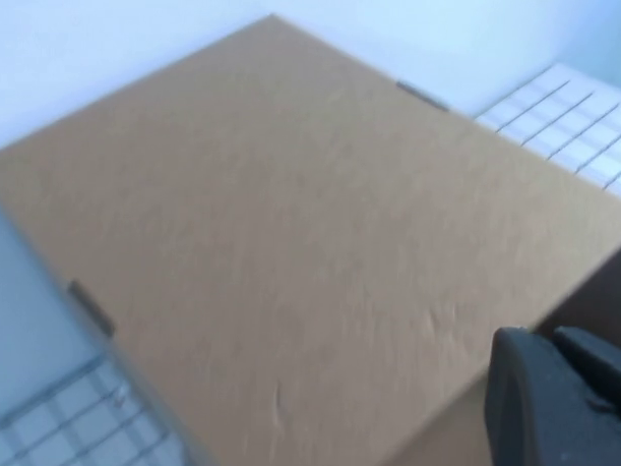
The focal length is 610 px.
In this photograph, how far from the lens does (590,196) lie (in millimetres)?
390

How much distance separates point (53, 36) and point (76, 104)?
0.056 m

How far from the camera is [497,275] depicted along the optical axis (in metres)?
0.354

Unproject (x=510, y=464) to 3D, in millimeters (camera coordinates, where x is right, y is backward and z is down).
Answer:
(33, -102, 38)

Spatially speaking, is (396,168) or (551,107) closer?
(396,168)

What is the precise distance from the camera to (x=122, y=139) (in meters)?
0.449

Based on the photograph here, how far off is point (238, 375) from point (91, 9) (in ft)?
0.963

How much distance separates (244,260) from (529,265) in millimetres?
166

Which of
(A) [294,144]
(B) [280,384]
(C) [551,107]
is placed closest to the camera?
(B) [280,384]

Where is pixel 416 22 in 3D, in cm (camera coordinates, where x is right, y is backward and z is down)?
(11.3, -66.9, -22.5)

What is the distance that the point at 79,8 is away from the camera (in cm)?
44.3

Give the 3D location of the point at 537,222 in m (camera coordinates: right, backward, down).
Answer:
(0.137, -0.378, -0.006)

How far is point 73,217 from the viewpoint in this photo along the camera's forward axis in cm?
40.2

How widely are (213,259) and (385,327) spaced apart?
4.42 inches

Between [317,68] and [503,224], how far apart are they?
0.663 feet

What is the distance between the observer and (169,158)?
0.435 meters

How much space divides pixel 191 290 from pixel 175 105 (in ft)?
0.577

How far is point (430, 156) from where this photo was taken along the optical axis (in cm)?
41.6

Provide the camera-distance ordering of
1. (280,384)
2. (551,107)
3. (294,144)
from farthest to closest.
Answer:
(551,107) > (294,144) > (280,384)

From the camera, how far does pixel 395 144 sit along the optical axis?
16.78 inches

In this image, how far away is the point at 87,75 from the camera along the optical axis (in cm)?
47.7

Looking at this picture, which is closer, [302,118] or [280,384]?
[280,384]

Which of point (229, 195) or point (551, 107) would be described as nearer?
point (229, 195)
